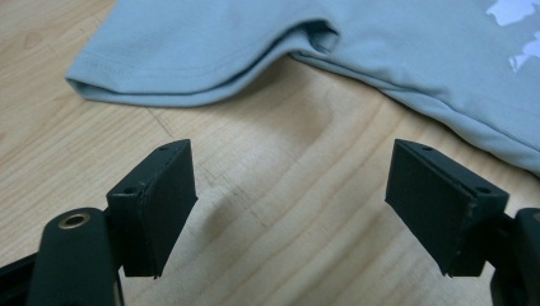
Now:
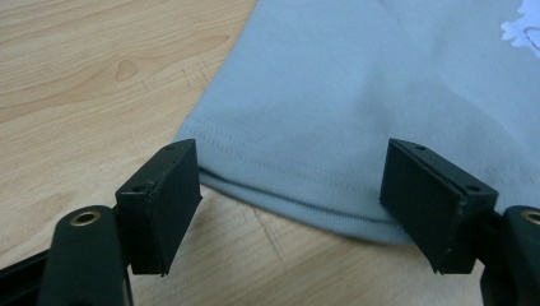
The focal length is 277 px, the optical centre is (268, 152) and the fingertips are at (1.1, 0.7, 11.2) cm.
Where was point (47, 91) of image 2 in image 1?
out of view
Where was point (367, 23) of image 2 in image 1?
out of view
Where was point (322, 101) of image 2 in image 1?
[199, 22]
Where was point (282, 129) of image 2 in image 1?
[164, 49]
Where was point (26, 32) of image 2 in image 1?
out of view
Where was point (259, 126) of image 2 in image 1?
[143, 51]
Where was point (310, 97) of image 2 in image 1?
[184, 22]
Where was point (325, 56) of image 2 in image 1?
out of view
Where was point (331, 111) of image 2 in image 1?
[204, 29]
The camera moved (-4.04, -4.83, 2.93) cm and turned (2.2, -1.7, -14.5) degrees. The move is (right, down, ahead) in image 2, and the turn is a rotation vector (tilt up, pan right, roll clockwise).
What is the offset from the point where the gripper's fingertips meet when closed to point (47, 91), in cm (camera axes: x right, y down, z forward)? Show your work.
Same point in image 1: out of view, so can't triangulate
Depth by eye ≈ 13.5 cm
Right of the camera = (x - centre x) * depth / focal length = (47 - 268) * 13.5 / 277 = -10.8 cm
Down from the camera = (y - centre y) * depth / focal length = (91 - 152) * 13.5 / 277 = -3.0 cm
From the fingertips = (right, down, depth) - fingertips = (-10.8, -3.0, 13.5) - (1.1, 0.7, 11.2) = (-11.9, -3.7, 2.3) cm
Between the fingers? no
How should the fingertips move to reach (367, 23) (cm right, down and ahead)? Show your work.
Same point in image 1: out of view, so can't triangulate
Depth by eye ≈ 16.8 cm
Right of the camera = (x - centre x) * depth / focal length = (367 - 268) * 16.8 / 277 = 6.0 cm
Down from the camera = (y - centre y) * depth / focal length = (23 - 152) * 16.8 / 277 = -7.8 cm
From the fingertips = (right, down, depth) - fingertips = (6.0, -7.8, 16.8) - (1.1, 0.7, 11.2) = (4.9, -8.5, 5.6) cm
Between the fingers? no
